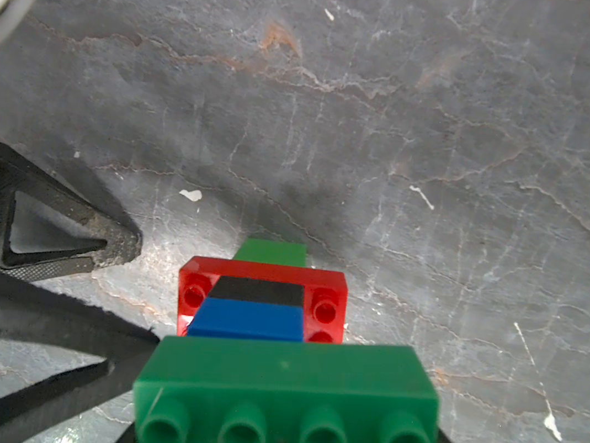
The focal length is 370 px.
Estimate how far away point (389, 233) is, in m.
0.187
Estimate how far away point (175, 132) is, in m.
0.189
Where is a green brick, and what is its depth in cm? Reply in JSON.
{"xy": [282, 432], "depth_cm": 7.7}
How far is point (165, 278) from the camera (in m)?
0.203
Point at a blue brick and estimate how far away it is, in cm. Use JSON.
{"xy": [238, 319], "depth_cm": 10.6}
